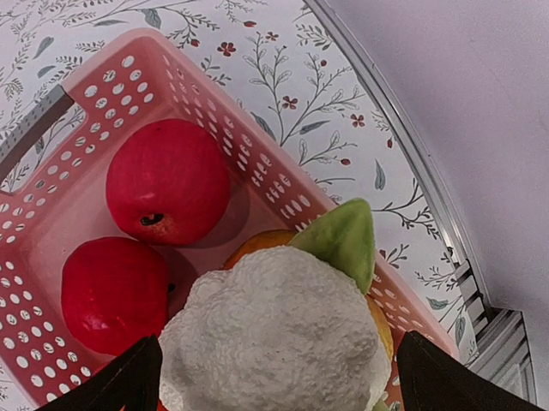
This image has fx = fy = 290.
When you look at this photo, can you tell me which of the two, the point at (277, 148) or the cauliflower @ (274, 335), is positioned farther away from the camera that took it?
the point at (277, 148)
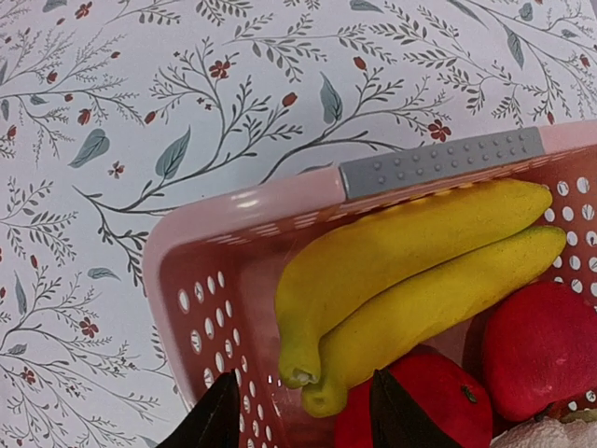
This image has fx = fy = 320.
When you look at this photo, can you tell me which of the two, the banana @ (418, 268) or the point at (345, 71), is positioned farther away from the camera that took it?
the point at (345, 71)
